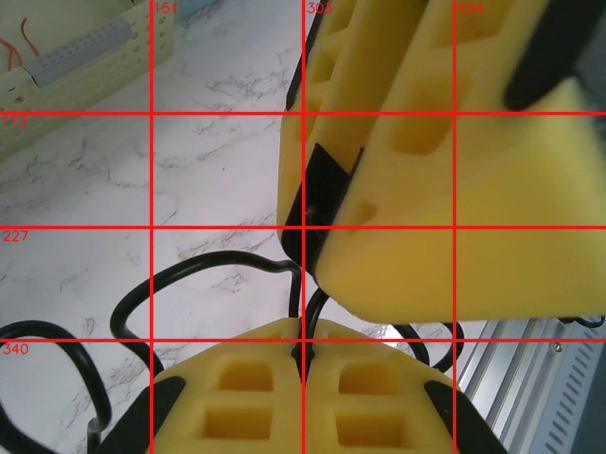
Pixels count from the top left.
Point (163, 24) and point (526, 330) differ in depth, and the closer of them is point (163, 24).
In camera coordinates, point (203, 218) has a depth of 33 centimeters.
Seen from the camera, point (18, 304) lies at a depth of 27 centimeters.
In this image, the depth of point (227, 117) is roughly 37 centimeters.
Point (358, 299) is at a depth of 5 centimeters.
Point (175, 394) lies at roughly 6 centimeters from the camera.
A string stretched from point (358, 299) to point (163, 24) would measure 35 centimeters.
